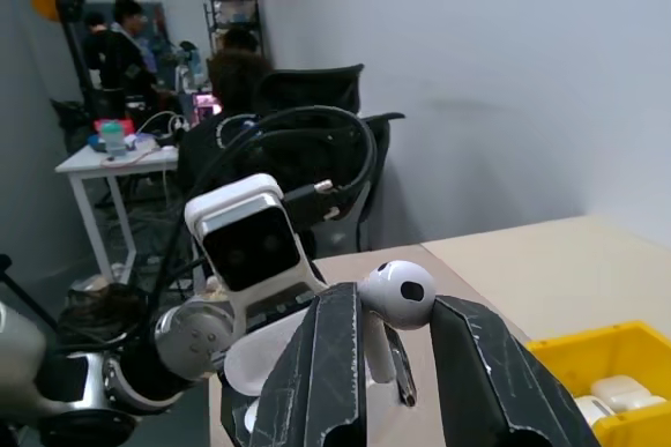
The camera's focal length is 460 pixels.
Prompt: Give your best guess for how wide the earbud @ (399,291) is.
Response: ~0.015 m

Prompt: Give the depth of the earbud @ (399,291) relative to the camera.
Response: ~0.094 m

